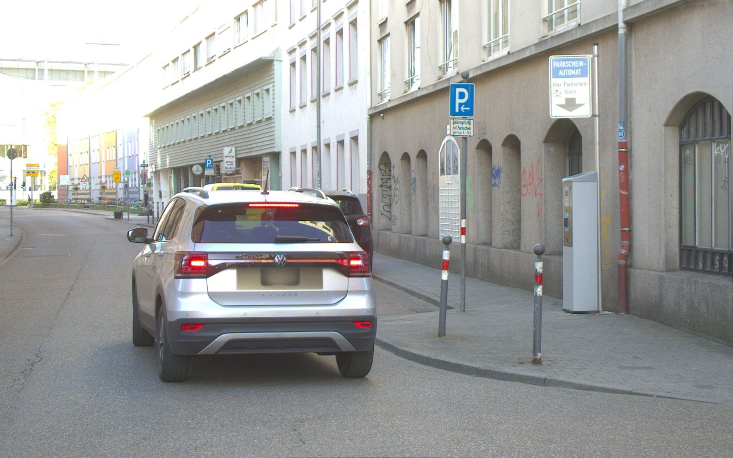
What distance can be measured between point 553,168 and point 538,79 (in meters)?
1.57

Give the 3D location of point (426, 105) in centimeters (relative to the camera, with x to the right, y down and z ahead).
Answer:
(131, -250, 2767)

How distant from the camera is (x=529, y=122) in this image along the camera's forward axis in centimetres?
2006

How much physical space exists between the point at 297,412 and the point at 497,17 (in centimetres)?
1427

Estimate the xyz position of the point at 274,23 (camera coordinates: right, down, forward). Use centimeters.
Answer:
(-359, -798, 5241)

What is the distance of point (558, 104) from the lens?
15552 mm

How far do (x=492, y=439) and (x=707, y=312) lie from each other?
6078mm

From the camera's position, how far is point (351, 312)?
10044mm

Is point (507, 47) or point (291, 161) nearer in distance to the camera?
point (507, 47)

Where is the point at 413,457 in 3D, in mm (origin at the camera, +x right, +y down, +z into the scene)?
(278, 1308, 7388)

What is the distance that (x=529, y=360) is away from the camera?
11.7m

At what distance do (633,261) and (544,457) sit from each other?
8.24 metres

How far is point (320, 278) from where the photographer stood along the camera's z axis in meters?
10.1

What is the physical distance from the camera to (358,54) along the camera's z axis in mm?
36131

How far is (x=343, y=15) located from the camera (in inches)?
1523

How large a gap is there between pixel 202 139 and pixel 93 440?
59962 millimetres

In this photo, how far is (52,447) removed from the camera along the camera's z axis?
7.74 metres

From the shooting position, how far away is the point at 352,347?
10124 mm

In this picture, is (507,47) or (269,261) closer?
(269,261)

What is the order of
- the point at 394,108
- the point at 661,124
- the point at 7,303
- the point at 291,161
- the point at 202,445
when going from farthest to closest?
the point at 291,161 > the point at 394,108 > the point at 7,303 > the point at 661,124 > the point at 202,445

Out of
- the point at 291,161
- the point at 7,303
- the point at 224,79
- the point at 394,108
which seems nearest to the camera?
the point at 7,303

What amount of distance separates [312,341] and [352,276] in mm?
606

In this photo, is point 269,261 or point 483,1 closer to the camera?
point 269,261
